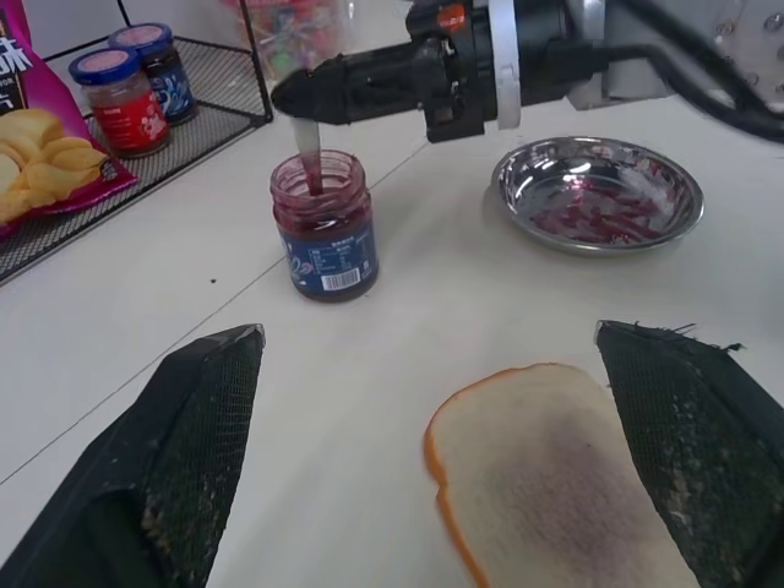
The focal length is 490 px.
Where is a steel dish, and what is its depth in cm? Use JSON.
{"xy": [599, 191], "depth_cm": 36.3}
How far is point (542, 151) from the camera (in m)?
0.382
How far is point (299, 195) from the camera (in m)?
0.269
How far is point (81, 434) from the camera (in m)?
0.264
